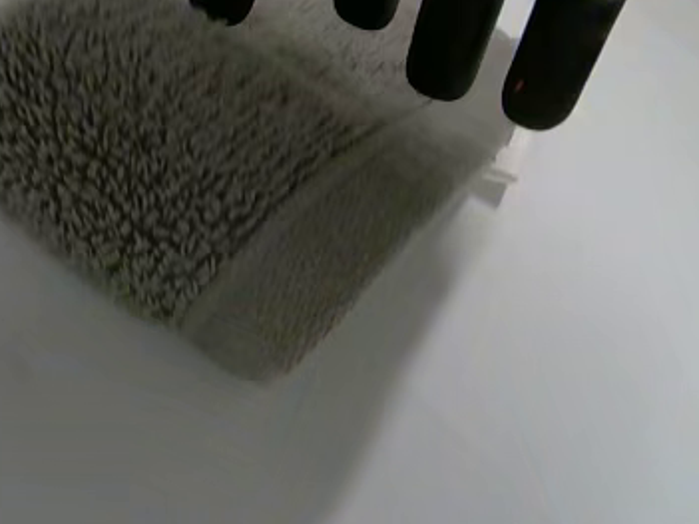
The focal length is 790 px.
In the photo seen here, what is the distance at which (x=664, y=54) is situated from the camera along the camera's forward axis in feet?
1.38

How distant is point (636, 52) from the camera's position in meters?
0.40

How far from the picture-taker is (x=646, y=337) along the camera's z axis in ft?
0.73

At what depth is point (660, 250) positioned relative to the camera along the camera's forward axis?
0.838 feet

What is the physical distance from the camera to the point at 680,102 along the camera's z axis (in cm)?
37.3

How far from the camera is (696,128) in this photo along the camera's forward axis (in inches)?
14.10
